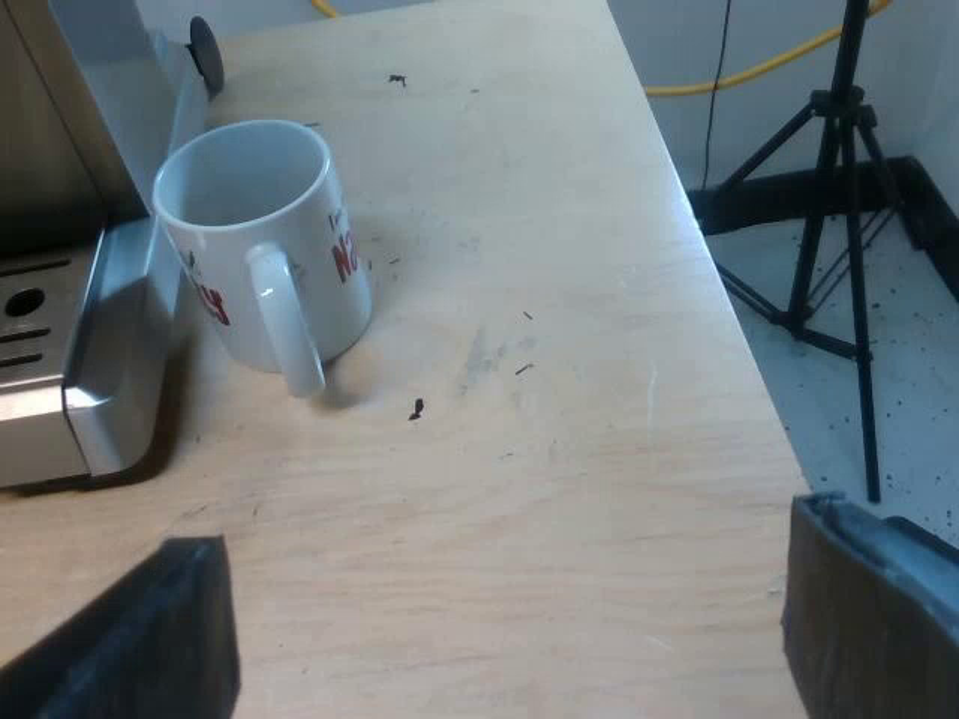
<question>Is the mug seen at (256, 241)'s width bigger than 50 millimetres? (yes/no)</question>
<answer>Yes.</answer>
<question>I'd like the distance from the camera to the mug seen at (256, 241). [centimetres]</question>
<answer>Around 39.8 centimetres.</answer>
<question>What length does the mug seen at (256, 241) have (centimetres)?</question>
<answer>Around 12.3 centimetres.</answer>
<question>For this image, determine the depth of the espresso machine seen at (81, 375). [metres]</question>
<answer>Around 0.398 metres.</answer>
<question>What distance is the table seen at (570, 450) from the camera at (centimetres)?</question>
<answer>Around 41.4 centimetres.</answer>
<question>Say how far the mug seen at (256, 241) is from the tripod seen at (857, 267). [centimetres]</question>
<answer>Around 99.1 centimetres.</answer>
